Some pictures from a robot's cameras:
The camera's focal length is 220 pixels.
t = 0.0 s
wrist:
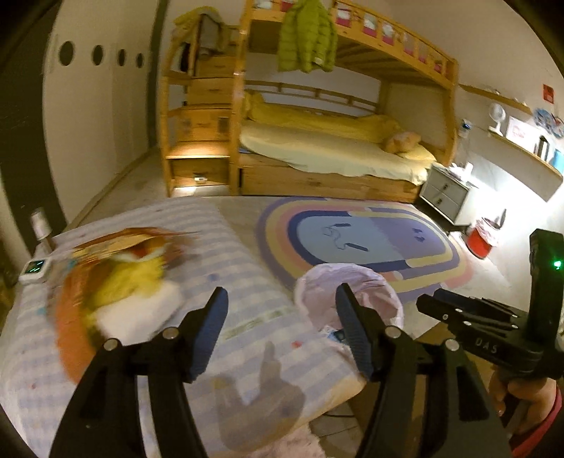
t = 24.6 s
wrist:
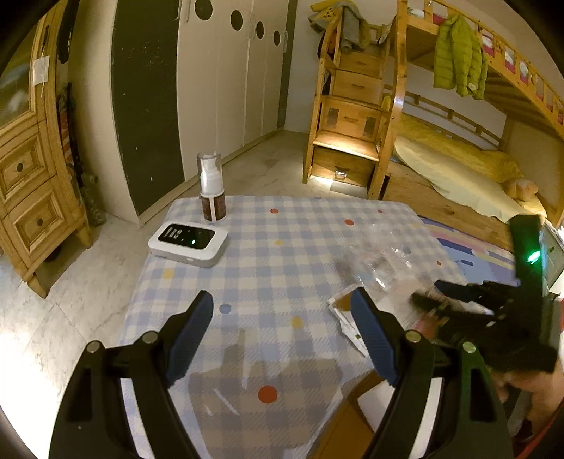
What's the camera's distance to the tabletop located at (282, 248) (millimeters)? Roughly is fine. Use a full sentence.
The distance from the camera to the tabletop located at (282, 248) is 264 mm.
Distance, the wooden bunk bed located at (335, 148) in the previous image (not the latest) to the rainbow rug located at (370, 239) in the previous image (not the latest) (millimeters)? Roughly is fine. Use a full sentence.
The distance separating the wooden bunk bed located at (335, 148) in the previous image (not the latest) and the rainbow rug located at (370, 239) in the previous image (not the latest) is roughly 687 mm.
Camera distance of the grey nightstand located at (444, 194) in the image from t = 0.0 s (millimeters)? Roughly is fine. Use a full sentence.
The distance between the lens and the grey nightstand located at (444, 194) in the image from t = 0.0 s is 1316 mm.
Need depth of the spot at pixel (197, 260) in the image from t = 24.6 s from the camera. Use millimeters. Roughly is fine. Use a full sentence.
The spot at pixel (197, 260) in the image from t = 24.6 s has a depth from the camera of 221 mm.
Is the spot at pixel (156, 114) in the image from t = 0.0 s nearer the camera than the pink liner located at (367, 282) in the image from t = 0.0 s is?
no
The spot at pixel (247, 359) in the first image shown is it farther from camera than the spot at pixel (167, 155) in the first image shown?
no
